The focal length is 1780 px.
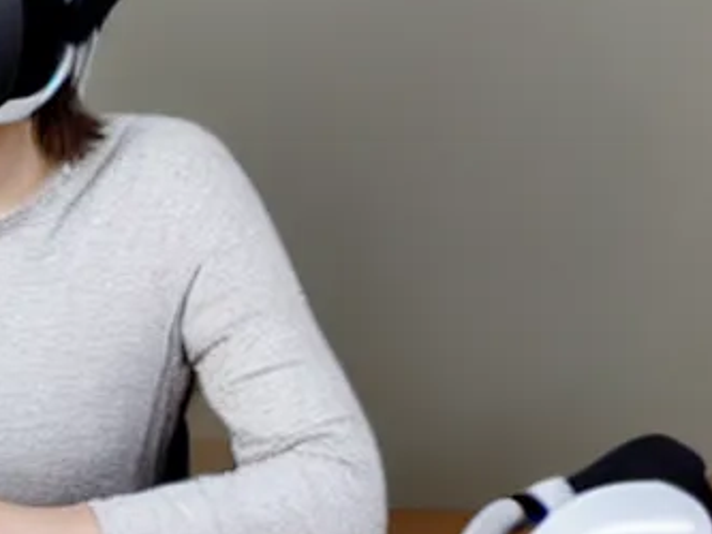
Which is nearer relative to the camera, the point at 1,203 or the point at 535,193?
the point at 1,203

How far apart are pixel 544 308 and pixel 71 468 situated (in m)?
0.95

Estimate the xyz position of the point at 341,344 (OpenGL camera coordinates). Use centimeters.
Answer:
(-2, -10, -230)

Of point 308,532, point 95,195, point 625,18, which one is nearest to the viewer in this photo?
point 308,532

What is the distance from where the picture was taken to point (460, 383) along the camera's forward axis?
2296 mm

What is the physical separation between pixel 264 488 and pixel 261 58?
118cm

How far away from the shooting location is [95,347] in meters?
1.45

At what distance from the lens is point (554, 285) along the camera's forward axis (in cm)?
227

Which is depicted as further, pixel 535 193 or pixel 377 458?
pixel 535 193

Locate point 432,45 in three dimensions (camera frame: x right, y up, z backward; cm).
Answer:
(10, 28, -227)

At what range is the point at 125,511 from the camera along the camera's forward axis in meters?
1.14

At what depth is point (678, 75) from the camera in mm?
2228

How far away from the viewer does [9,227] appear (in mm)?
1468

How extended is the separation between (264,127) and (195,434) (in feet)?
1.35

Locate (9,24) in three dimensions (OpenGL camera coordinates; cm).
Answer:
(-24, 17, -123)

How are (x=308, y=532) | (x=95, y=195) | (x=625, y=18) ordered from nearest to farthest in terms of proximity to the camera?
(x=308, y=532)
(x=95, y=195)
(x=625, y=18)

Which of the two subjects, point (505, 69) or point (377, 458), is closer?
point (377, 458)

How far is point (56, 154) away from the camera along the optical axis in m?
1.50

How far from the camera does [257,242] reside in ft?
4.71

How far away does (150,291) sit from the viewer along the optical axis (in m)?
1.44

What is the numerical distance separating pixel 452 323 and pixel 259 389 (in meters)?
0.97

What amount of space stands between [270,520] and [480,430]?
1.17 meters

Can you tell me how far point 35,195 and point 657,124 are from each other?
39.2 inches
